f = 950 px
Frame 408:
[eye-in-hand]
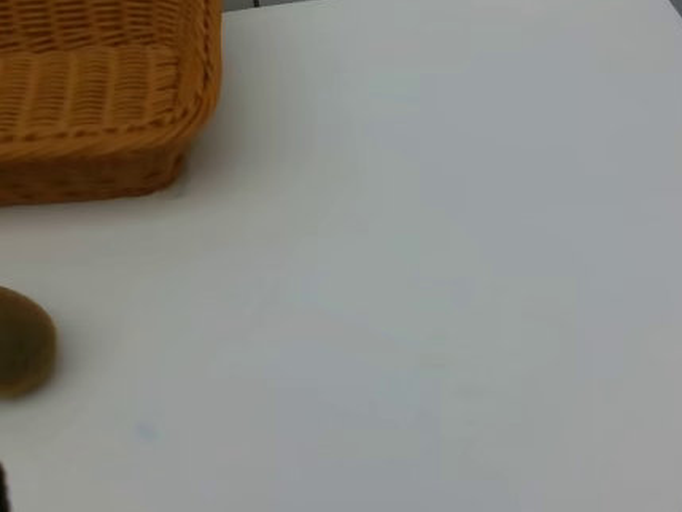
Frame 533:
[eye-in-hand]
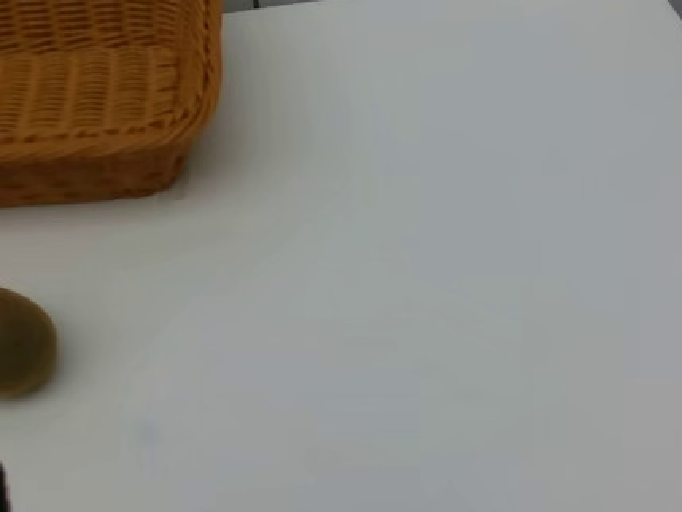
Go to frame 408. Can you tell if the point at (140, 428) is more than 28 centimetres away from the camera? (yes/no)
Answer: Yes.
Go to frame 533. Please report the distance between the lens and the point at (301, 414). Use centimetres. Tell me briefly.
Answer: Estimated at 43.9 centimetres.
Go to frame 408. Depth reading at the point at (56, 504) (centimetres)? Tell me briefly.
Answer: It's about 41.3 centimetres away.
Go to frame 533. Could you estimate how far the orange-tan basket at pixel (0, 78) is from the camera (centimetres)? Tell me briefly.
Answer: Its depth is about 62.5 centimetres.
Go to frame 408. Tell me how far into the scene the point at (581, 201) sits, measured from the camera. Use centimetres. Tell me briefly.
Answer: Somewhere near 52.6 centimetres.
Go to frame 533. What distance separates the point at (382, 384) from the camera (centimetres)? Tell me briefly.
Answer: I'd estimate 44.9 centimetres.
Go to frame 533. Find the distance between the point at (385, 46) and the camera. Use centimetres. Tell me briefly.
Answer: Estimated at 63.9 centimetres.
